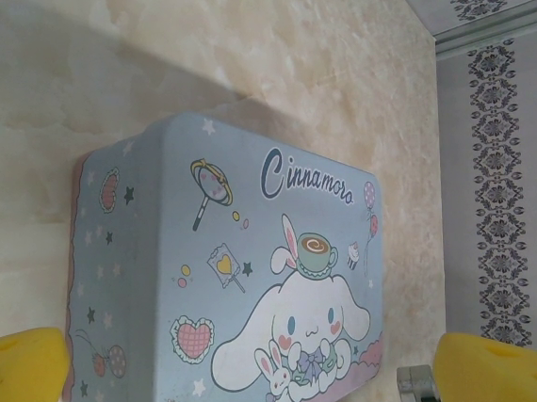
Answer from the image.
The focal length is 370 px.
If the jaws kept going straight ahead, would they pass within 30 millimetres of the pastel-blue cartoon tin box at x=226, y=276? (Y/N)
Y

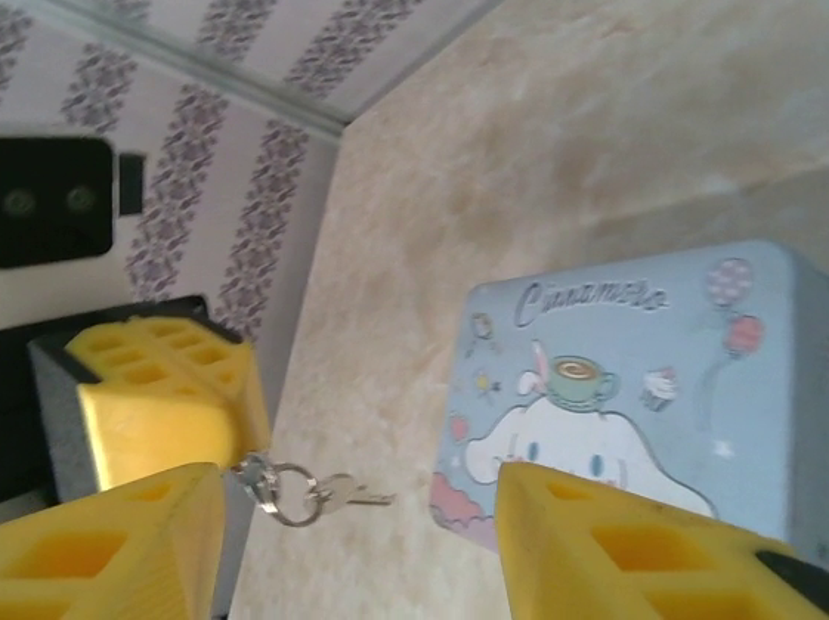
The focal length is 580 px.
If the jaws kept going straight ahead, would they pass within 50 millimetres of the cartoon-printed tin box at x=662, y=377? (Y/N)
N

